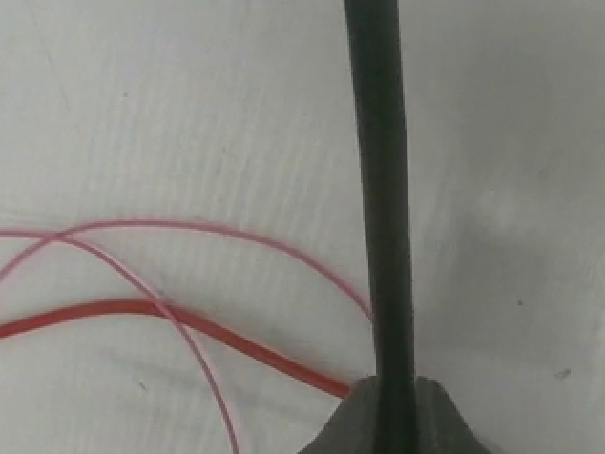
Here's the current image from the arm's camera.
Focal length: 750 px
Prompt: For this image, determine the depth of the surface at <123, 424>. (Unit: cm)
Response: 18.5 centimetres.

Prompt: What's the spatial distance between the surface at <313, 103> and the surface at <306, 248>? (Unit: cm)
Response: 3.2 centimetres.

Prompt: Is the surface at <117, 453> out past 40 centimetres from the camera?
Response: No.

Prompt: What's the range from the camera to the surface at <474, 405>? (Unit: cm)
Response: 15.9 centimetres.

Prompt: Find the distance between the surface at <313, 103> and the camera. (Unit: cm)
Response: 17.0 centimetres.

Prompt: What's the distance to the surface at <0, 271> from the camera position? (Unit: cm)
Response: 19.4 centimetres.

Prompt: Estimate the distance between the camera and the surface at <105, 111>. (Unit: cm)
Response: 18.5 centimetres.

